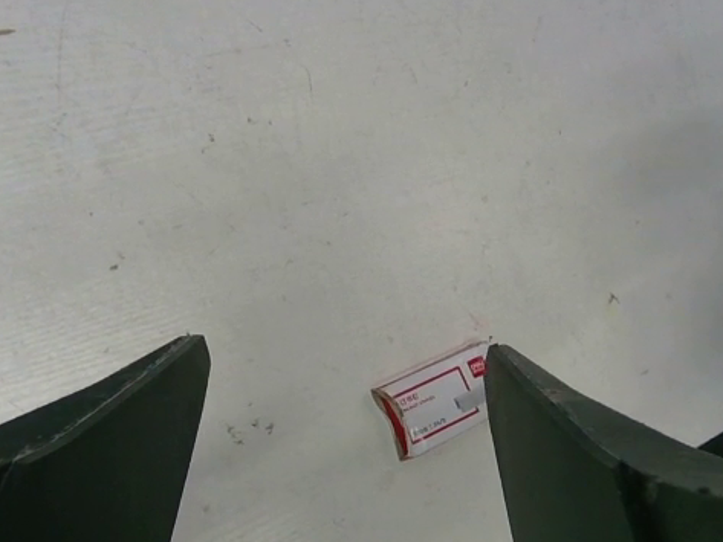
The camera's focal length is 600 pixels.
The picture puts the spot at (x=544, y=61) at a depth of 41.0 centimeters.
Of the two, the spot at (x=716, y=438) and the spot at (x=644, y=43), the farther is the spot at (x=644, y=43).
The spot at (x=502, y=17) has a depth from the camera of 40.8 centimeters.
The spot at (x=64, y=339) sits 27.2 centimeters from the camera.
Of the spot at (x=153, y=45) and the spot at (x=141, y=400), the one in front from the camera's view is the spot at (x=141, y=400).
The straight-line distance between the spot at (x=141, y=400) and the spot at (x=544, y=61) is 38.2 centimeters.
distance from the spot at (x=153, y=45) to the spot at (x=502, y=17) is roughly 22.9 centimeters
